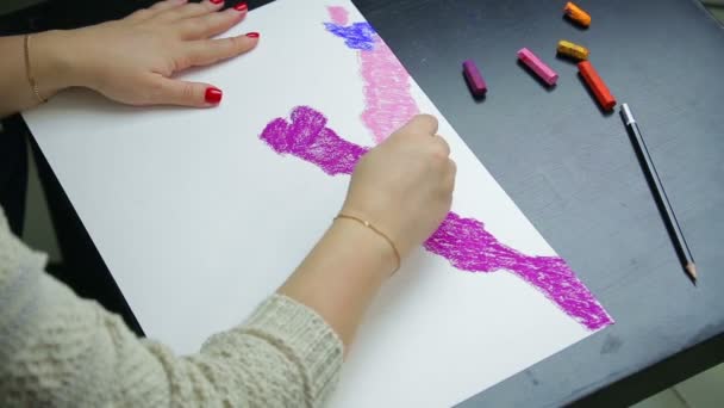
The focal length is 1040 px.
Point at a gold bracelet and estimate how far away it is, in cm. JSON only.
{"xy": [30, 70], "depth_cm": 87.9}
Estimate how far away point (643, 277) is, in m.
0.80
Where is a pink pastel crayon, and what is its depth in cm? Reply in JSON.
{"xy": [537, 66], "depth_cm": 91.3}
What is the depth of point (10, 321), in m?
0.63
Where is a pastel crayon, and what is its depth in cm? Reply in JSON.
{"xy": [597, 85], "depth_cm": 89.9}
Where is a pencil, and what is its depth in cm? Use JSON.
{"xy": [659, 192], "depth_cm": 83.9}
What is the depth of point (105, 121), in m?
0.89
